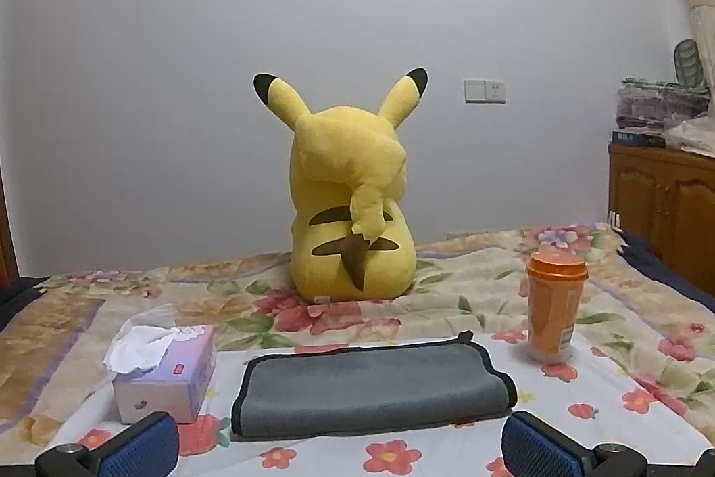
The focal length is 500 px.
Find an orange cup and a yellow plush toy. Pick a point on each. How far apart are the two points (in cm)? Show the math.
Orange cup: pixel (555, 275), depth ≈ 57.8 cm
Yellow plush toy: pixel (348, 160), depth ≈ 83.0 cm
Gap in the image plane ≈ 32.6 cm
Depth gap = 83.0 - 57.8 = 25.2 cm
Straight-line distance = sqrt(gap in the image plane^2 + depth gap^2) = sqrt(32.6^2 + 25.2^2) = 41.2 cm
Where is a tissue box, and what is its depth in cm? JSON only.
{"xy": [171, 388], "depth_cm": 51.1}
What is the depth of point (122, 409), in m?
0.52
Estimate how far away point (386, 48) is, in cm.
172.4
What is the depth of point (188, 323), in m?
0.87
